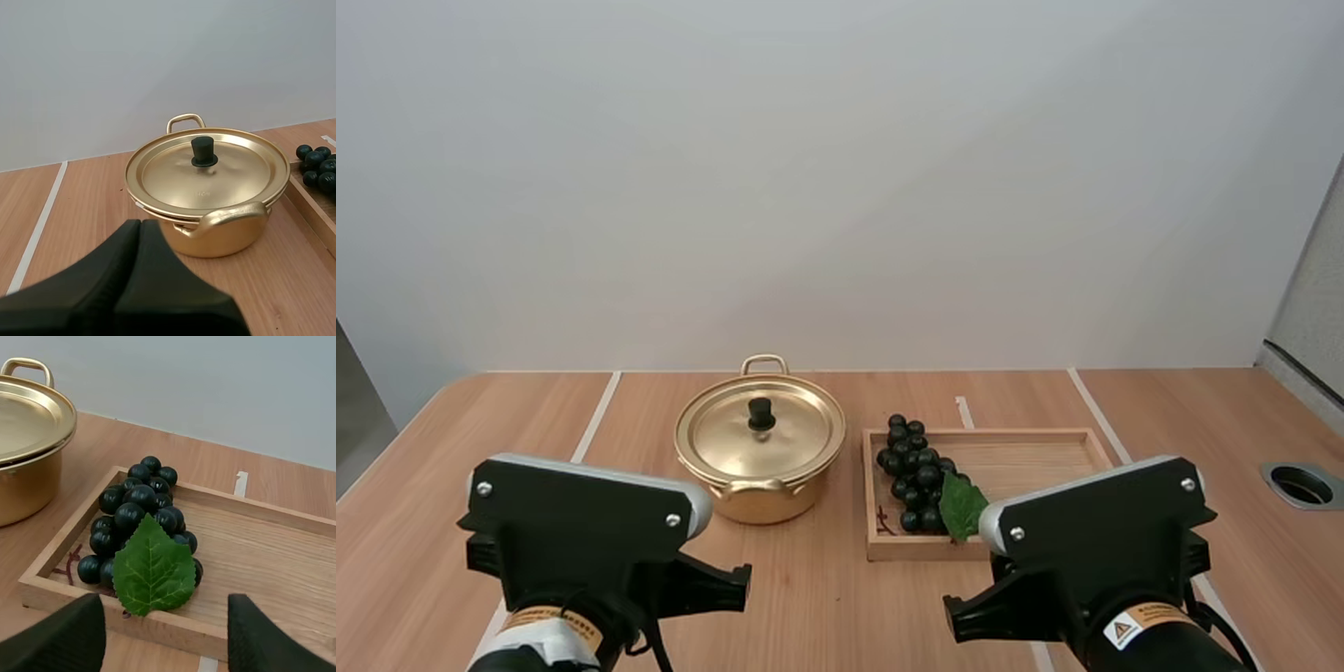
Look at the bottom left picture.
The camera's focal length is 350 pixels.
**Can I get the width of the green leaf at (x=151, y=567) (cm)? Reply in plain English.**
Around 5.4 centimetres, I'd say.

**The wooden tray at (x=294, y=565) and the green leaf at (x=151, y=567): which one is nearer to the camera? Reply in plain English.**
The green leaf, it seems.

